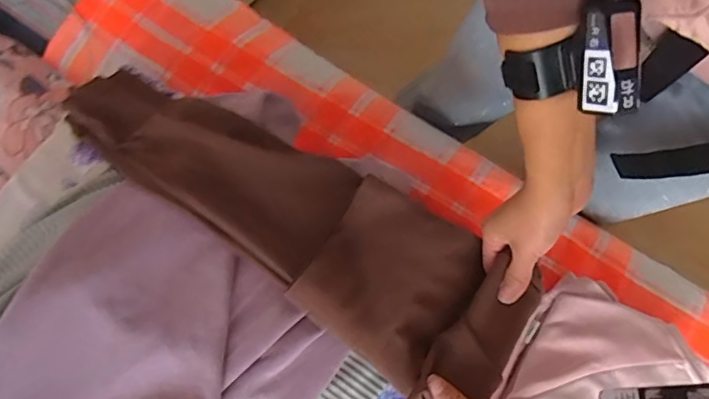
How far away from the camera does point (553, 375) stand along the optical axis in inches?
22.98

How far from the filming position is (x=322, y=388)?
0.427m

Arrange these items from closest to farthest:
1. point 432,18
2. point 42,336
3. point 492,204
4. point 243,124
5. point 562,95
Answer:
1. point 562,95
2. point 42,336
3. point 243,124
4. point 492,204
5. point 432,18

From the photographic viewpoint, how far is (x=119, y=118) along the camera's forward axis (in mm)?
541

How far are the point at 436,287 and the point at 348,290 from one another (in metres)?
0.081

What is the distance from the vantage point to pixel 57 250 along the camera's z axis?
17.14 inches

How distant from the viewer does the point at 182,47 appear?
0.717 metres

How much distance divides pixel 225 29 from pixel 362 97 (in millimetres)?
221

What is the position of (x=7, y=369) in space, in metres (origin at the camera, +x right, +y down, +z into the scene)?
(-0.279, 0.137, 0.405)

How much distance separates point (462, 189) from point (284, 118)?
27.5 centimetres

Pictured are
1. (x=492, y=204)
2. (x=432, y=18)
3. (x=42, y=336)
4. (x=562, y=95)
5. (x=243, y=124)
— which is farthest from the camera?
(x=432, y=18)

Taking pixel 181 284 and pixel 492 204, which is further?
pixel 492 204

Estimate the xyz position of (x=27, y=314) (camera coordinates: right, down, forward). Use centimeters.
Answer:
(-26.8, 9.4, 41.2)

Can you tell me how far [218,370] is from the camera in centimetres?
41.3

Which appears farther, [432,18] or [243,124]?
[432,18]

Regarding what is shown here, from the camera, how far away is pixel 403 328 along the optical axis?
1.409 feet

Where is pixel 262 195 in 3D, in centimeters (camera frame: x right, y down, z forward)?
(-8.6, -0.4, 47.4)

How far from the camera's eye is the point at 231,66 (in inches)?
28.22

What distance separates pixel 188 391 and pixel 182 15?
546 millimetres

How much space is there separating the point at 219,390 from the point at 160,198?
18.0cm

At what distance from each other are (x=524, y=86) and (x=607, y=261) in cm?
42.8

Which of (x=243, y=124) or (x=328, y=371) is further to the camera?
(x=243, y=124)

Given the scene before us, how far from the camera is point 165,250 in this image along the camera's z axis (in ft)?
1.469
